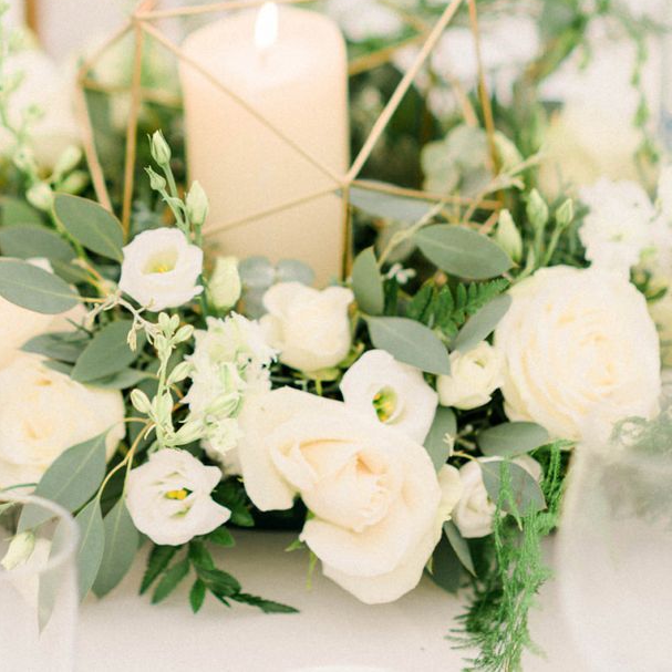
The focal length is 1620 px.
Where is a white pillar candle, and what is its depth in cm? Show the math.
Pixel: (252, 151)
Edges: (255, 11), (283, 257)
Apparent span = sqrt((283 - 255)^2 + (257 - 11)^2) = 248 px
True span ≈ 11.5 cm
Distance from the camera = focal length * true span / apparent span = 1620 * 11.5 / 248 = 75.1 cm
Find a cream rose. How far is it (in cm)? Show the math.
Pixel: (348, 489)
Edges: (248, 405), (427, 560)
Apparent span = sqrt((427 - 248)^2 + (560 - 405)^2) = 237 px
True span ≈ 9.4 cm
Distance from the camera = focal length * true span / apparent span = 1620 * 9.4 / 237 = 64.3 cm
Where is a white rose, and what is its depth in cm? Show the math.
Pixel: (577, 352)
Edges: (541, 270), (610, 423)
Apparent span = sqrt((610 - 541)^2 + (423 - 270)^2) = 168 px
True span ≈ 6.8 cm
Distance from the camera = focal length * true span / apparent span = 1620 * 6.8 / 168 = 65.6 cm
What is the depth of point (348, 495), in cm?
63.4
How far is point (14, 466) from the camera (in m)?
0.669
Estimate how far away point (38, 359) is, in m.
0.681
